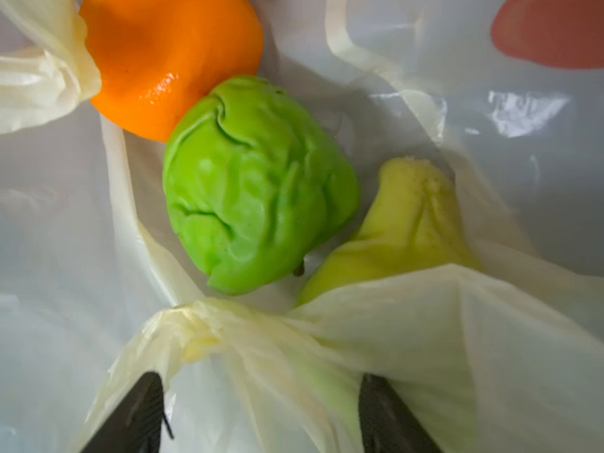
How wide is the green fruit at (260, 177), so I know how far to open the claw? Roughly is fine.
6 centimetres.
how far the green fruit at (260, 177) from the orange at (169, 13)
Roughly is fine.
7 centimetres.
